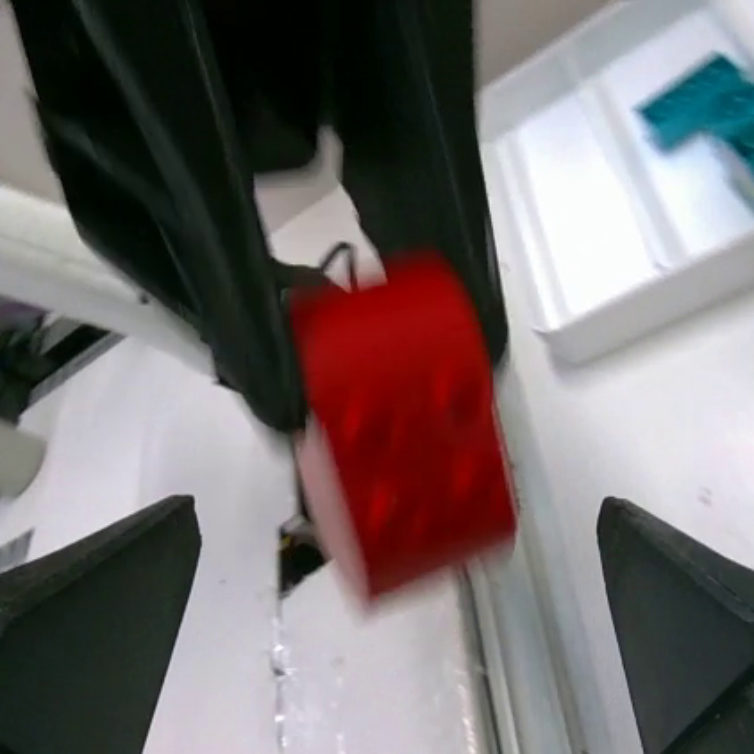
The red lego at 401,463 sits 3.4 centimeters from the gripper's fingertips.
